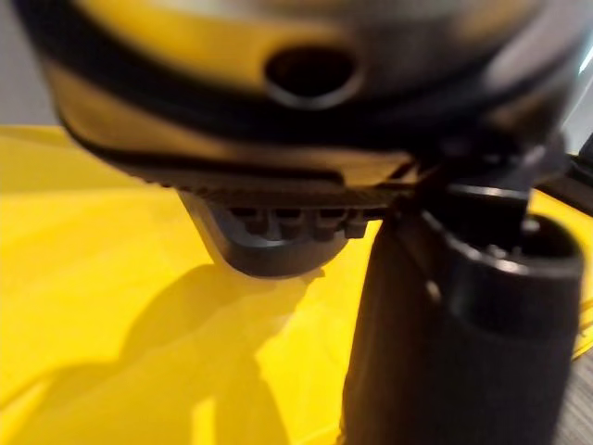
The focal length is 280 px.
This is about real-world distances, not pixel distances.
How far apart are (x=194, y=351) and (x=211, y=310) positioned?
1.23 inches

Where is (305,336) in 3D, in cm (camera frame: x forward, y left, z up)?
(19.8, 0.3, -7.1)

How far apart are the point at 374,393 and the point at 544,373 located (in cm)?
3.2

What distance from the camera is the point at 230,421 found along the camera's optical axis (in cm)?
15.5

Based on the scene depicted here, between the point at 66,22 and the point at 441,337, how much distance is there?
70mm

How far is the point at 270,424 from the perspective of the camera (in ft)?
0.515

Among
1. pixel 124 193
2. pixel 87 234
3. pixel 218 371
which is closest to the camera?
pixel 218 371

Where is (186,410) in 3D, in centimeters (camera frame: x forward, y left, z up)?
(15.5, 6.8, -9.6)

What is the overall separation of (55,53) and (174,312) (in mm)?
188

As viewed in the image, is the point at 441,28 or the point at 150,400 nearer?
the point at 441,28

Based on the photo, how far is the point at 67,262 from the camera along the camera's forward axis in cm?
21.2

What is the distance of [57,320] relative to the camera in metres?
0.179

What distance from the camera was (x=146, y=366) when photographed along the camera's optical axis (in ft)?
0.552

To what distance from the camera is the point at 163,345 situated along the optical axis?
0.179 metres

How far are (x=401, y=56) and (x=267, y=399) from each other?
180 mm

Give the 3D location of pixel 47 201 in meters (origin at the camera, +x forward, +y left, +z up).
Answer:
(0.257, 0.245, 0.035)

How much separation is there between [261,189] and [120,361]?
17.1 centimetres

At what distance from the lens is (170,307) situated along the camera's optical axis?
19.9cm

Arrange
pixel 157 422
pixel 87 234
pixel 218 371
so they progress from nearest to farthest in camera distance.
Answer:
pixel 157 422
pixel 218 371
pixel 87 234

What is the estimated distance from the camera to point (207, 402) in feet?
0.523

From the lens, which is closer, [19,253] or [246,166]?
[246,166]

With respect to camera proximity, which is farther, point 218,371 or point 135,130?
point 218,371

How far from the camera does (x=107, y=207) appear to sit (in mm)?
264
